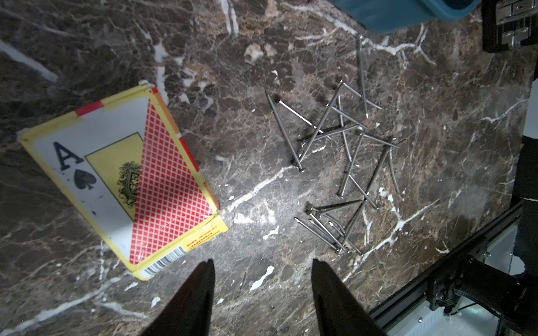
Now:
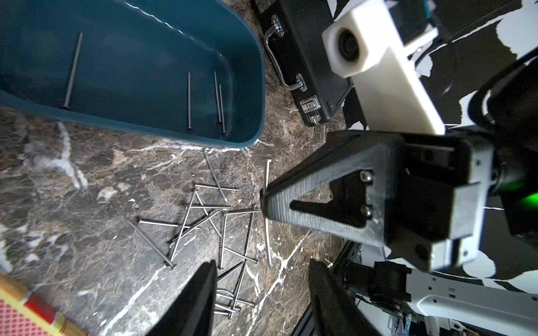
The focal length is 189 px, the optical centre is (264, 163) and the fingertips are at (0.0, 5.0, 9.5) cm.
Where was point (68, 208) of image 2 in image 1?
[218, 54]
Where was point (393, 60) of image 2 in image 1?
out of view
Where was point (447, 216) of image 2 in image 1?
out of view
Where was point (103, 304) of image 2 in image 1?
[234, 179]
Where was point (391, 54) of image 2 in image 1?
out of view
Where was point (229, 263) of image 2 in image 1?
[348, 195]
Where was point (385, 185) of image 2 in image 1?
out of view
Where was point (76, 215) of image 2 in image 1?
[224, 66]
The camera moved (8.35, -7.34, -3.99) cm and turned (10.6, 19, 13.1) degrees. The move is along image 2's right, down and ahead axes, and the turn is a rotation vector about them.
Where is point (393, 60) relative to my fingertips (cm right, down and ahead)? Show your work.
Match in image 1: out of view, so can't triangulate
Estimated depth ≈ 10.5 cm
Right of the camera ≈ 7.2 cm
Down from the camera ≈ -5.4 cm
Offset = (right, down, depth) - fingertips = (7.2, -5.4, 10.5) - (0.0, 5.0, 9.5) = (7.2, -10.4, 1.0) cm
If I closed now, would that point be between the fingertips? no
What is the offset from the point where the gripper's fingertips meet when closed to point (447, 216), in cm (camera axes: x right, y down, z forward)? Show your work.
Match in image 1: out of view, so can't triangulate
Estimated depth ≈ 9.3 cm
Right of the camera = (x - centre x) × depth / focal length = (447 - 264) × 9.3 / 189 = 9.0 cm
Down from the camera = (y - centre y) × depth / focal length = (216 - 163) × 9.3 / 189 = 2.6 cm
Offset = (right, down, depth) - fingertips = (9.0, 2.6, 9.3) - (0.0, 5.0, 9.5) = (9.0, -2.4, -0.2) cm
If I closed now, would that point be between the fingertips? no
